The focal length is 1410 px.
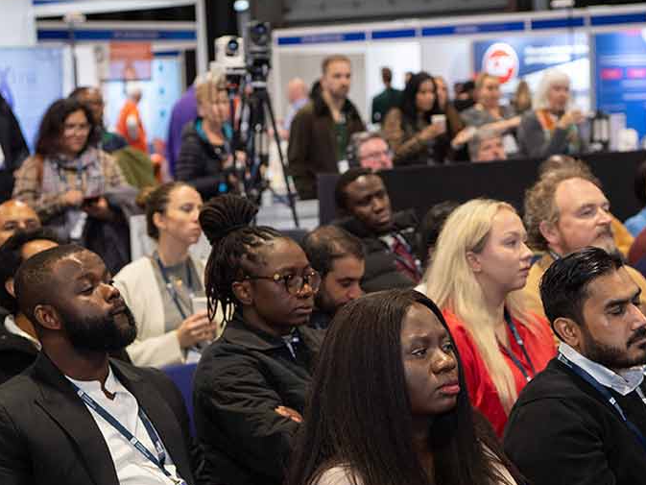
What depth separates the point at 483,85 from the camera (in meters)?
10.4

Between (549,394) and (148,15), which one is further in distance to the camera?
(148,15)

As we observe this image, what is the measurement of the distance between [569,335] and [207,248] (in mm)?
3109

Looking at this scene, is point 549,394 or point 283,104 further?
point 283,104

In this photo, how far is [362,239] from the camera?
5.79 metres

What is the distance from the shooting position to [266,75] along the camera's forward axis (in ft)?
24.8

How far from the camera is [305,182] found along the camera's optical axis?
892 cm

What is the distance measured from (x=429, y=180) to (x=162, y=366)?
3160 millimetres

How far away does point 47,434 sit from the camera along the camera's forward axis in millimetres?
2994

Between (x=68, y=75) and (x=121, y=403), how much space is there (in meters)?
7.05

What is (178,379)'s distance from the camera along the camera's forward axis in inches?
163

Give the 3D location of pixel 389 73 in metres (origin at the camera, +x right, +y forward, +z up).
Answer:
(0.60, 12.70, 1.51)

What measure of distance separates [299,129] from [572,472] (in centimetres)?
628

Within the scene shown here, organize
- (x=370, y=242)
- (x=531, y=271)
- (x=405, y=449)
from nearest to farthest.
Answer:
(x=405, y=449)
(x=531, y=271)
(x=370, y=242)

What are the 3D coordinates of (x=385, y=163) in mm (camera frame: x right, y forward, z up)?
(338, 7646, 425)

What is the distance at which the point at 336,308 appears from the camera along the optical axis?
14.9 feet

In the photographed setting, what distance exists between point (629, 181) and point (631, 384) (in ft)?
17.9

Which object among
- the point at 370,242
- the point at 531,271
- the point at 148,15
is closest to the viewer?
the point at 531,271

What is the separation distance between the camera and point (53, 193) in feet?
21.3

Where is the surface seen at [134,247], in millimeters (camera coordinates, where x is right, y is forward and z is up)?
(-791, 6034, -22)

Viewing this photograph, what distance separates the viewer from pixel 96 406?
10.3ft

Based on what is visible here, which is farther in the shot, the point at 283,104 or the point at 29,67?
the point at 283,104

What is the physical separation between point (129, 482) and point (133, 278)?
6.31 ft
